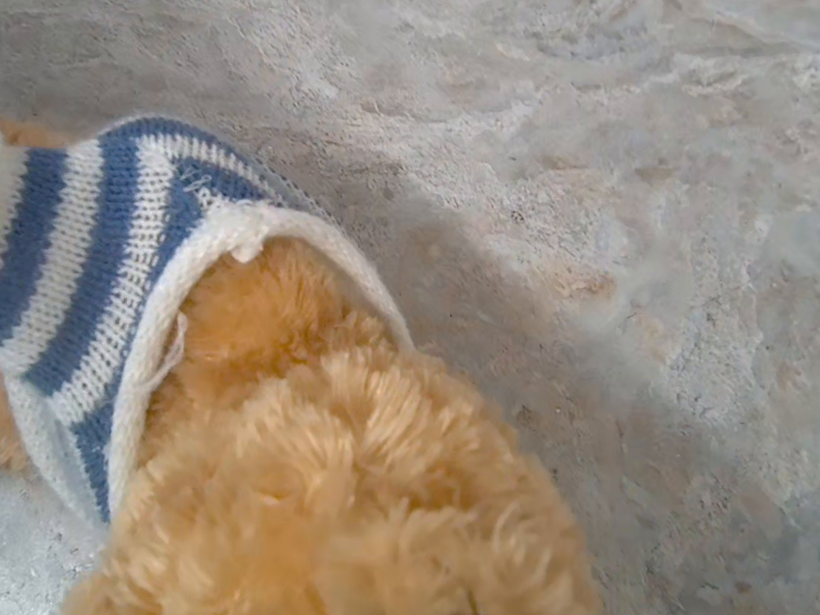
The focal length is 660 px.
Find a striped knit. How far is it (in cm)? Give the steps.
Location: (87, 234)
Edge pixels: (11, 406), (262, 168)
Size in the image = √((262 - 11)² + (406 - 168)²) = 346 px
True size ≈ 8.7 cm
Distance = focal length · true size / size in the image = 660 · 8.7 / 346 = 16.6 cm
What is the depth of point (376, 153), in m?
0.312
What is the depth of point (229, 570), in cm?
10.8
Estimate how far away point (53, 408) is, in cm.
16.5
